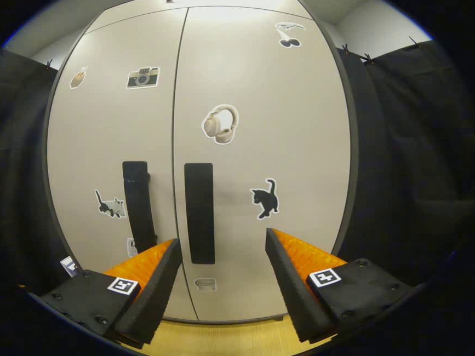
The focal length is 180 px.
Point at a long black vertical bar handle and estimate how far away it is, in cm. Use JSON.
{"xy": [200, 212], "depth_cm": 18.7}
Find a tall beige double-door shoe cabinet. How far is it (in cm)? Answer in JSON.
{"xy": [206, 142], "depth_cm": 21.9}
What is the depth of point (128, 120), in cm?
21.6
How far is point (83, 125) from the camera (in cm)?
21.3
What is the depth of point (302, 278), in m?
0.069
